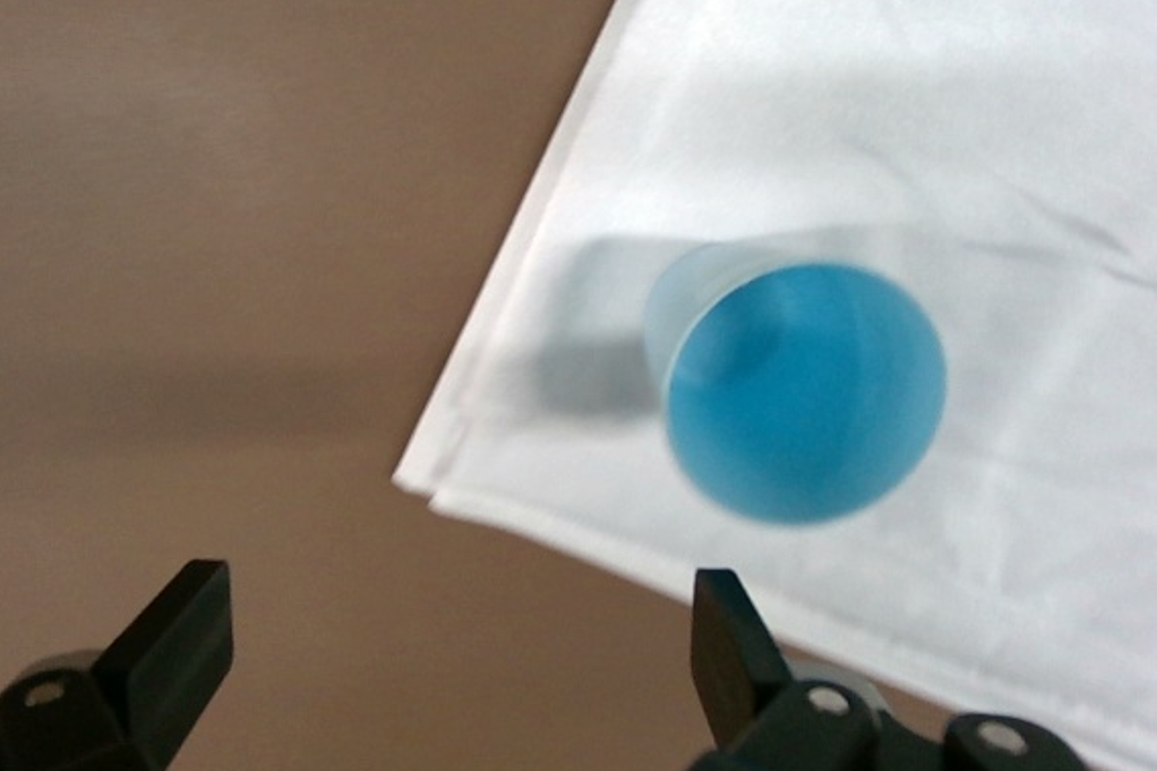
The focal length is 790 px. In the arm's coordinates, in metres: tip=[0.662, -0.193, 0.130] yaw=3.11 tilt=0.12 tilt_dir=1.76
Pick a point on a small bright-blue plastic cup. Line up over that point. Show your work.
Small bright-blue plastic cup: pixel (798, 373)
Going straight down, the gripper lands at: (475, 403)
Offset right in the picture ≈ 0.115 m
Offset up in the picture ≈ 0.013 m
Picture right, in the arm's axes = (cos(yaw), sin(yaw)) = (cos(3.11), sin(3.11)) = (-1.000, 0.032)
Picture up, in the arm's axes = (-sin(yaw), cos(yaw)) = (-0.032, -1.000)
Move = offset right × picture right + offset up × picture up = 0.115 × (-1.000, 0.032) + 0.013 × (-0.032, -1.000) = (-0.115, -0.009) m
Target = tip + move = (0.662, -0.193) + (-0.115, -0.009) = (0.547, -0.202) m
Distance to move = √((-0.115)² + (-0.009)²) = 0.115 m
Lined up before the move (within 0.02 m)? 0.115 ≥ 0.02, so no
